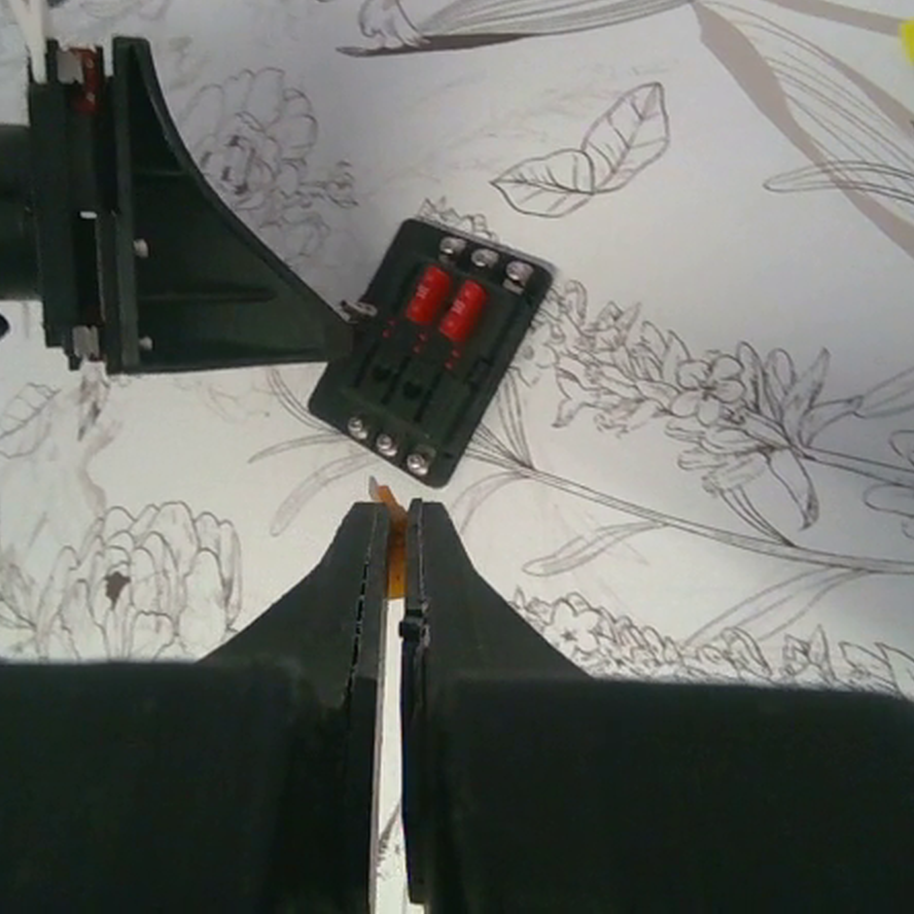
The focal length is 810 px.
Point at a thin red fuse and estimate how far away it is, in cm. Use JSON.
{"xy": [462, 318], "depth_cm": 26.5}
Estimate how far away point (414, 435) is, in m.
0.277
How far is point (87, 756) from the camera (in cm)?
3.2
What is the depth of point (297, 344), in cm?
28.5
